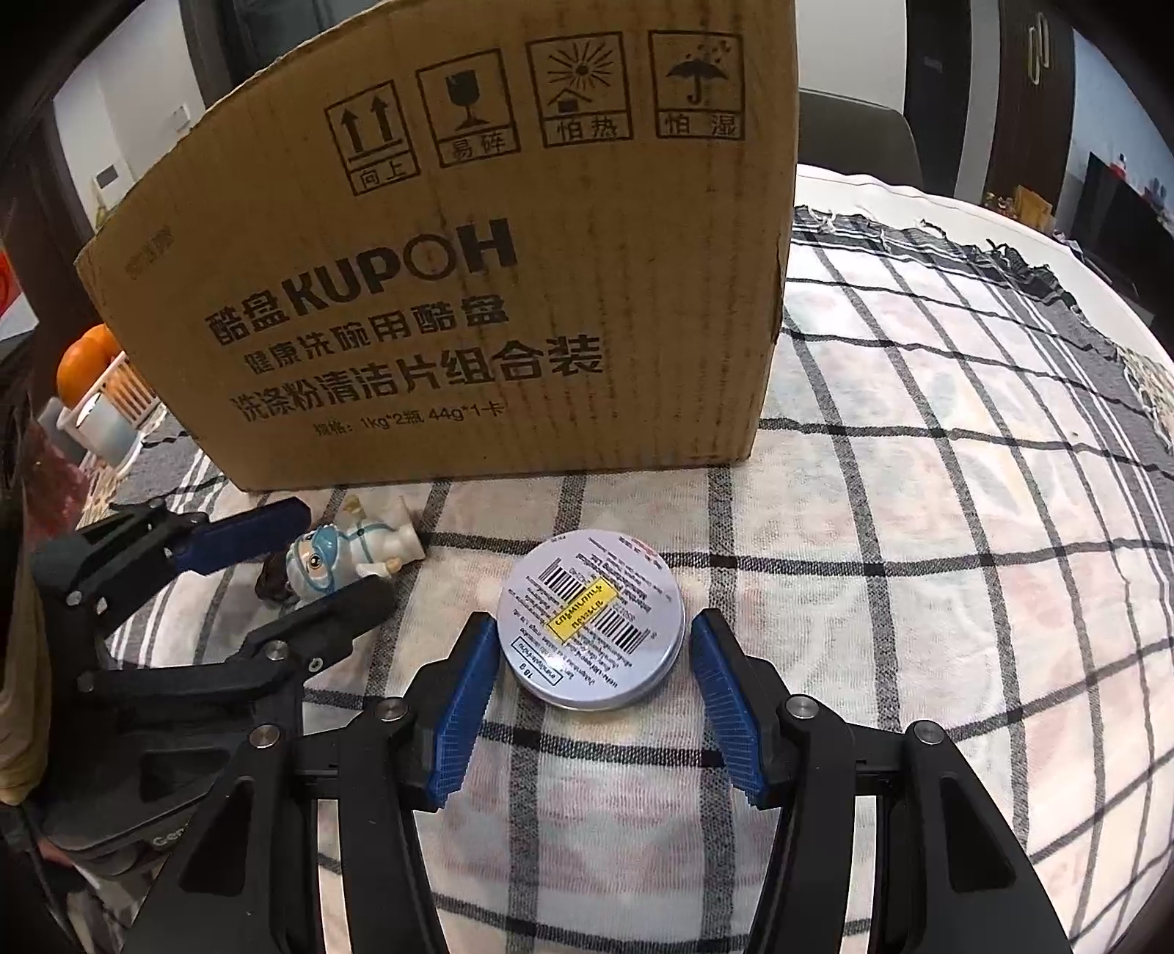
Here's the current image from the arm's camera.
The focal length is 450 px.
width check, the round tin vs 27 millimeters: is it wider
yep
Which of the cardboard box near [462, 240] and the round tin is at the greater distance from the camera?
the round tin
